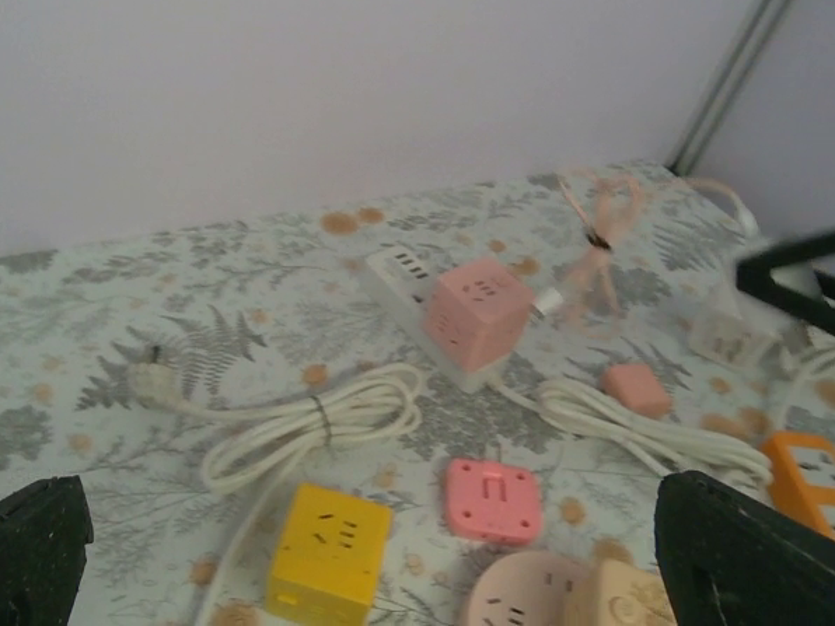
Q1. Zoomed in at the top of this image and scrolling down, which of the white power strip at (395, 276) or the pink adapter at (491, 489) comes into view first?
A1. The white power strip

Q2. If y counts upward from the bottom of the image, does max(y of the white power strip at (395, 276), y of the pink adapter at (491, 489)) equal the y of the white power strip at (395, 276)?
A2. Yes

